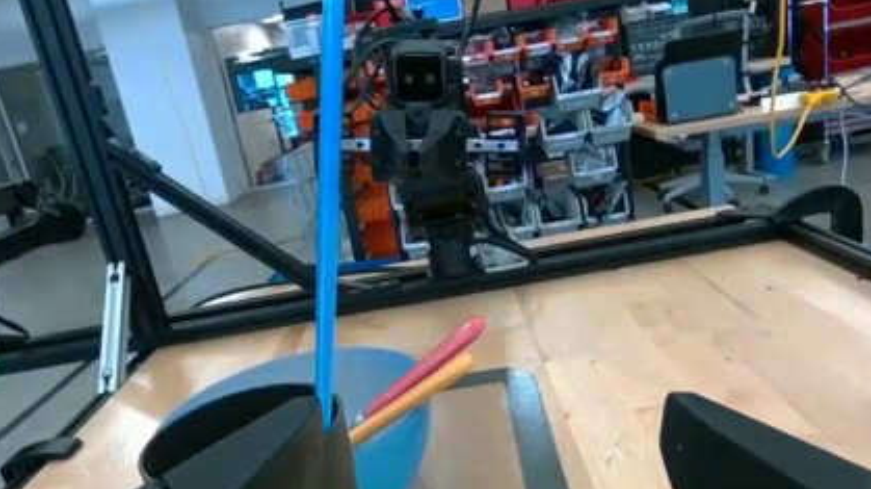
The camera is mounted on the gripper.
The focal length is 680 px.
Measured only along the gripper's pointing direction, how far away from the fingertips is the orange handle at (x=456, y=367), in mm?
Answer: 231 millimeters.
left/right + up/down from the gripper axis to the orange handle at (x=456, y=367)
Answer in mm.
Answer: Right: 6 millimeters, down: 102 millimeters.
